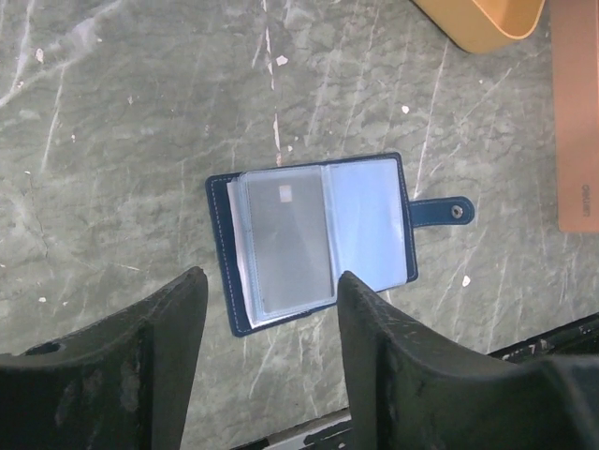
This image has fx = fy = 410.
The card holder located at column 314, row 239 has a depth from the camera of 27.8cm.
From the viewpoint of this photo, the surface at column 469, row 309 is 36.5cm away.
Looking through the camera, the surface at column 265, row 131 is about 27.2cm away.
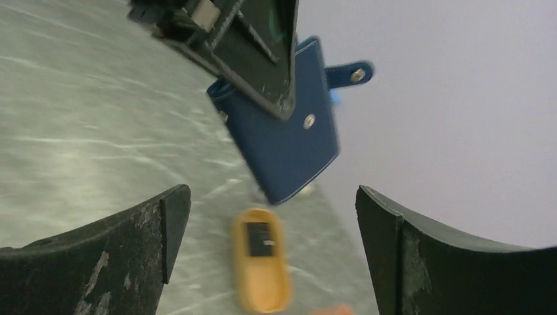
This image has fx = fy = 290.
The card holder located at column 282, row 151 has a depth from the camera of 19.5cm.
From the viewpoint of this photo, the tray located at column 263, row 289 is 54.6cm away.
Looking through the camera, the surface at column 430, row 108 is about 66.0cm away.
